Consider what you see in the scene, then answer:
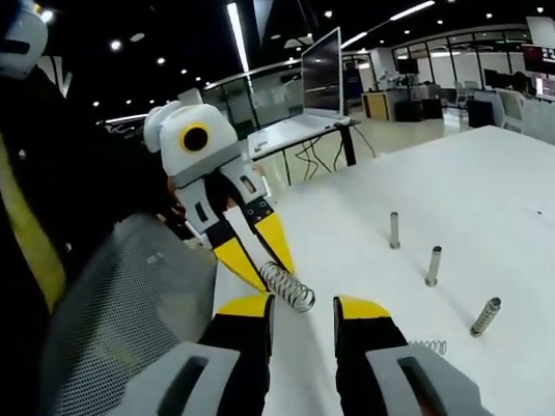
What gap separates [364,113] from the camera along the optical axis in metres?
5.022

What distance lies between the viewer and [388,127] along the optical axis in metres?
3.861

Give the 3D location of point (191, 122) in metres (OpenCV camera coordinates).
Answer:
(-0.074, -0.071, 0.166)

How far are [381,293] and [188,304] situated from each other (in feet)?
0.891

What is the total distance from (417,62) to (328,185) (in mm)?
4944

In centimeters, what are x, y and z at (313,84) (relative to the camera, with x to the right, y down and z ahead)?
(10.9, -39.8, 62.1)

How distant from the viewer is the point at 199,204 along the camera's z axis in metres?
0.191

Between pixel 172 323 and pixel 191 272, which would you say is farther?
pixel 191 272

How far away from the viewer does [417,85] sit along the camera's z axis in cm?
353.0

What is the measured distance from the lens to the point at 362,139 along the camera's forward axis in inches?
137.95

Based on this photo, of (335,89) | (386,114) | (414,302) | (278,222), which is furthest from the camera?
(386,114)

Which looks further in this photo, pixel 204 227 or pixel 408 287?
pixel 408 287

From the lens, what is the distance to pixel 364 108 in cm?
472.7

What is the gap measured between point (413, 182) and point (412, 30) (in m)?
6.106

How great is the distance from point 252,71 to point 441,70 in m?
5.109

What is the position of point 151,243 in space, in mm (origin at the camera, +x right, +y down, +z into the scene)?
(-200, 56, 305)

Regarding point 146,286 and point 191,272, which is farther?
point 191,272

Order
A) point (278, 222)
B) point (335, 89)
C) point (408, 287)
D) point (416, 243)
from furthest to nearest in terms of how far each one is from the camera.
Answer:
point (335, 89) > point (416, 243) > point (408, 287) > point (278, 222)

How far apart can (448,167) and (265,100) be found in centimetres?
579.6

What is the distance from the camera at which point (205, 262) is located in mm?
380

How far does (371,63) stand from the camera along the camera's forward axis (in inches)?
184.86

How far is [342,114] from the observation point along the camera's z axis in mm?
478

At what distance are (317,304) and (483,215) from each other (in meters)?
0.320
